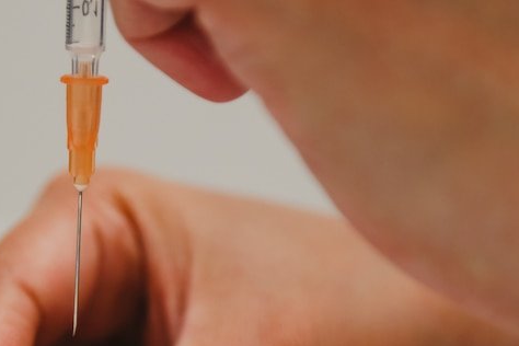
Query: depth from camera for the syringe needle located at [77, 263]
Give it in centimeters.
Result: I'd say 29.8 centimeters.
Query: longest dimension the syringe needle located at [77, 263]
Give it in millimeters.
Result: 25 millimeters end to end.
